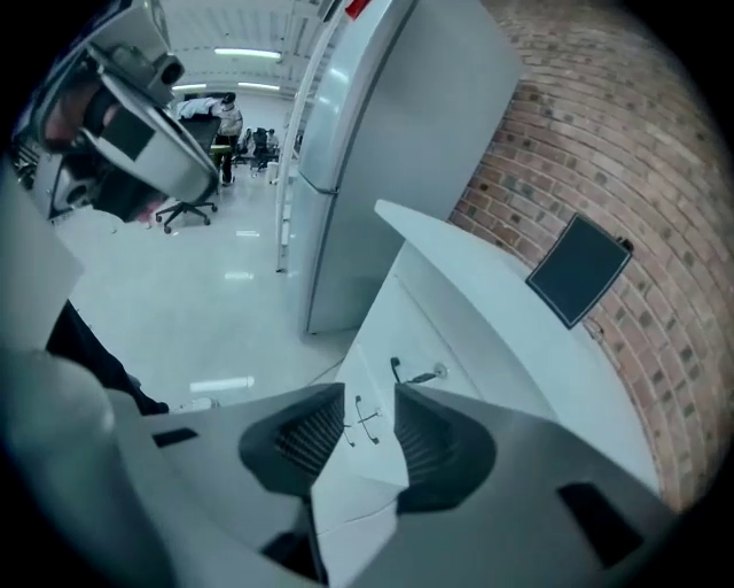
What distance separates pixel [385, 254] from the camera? 0.672 metres
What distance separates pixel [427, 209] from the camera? 0.589 metres
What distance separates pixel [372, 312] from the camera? 0.320 metres
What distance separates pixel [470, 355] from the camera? 0.155 metres
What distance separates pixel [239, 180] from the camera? 2.576 metres
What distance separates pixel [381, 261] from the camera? 0.687 metres
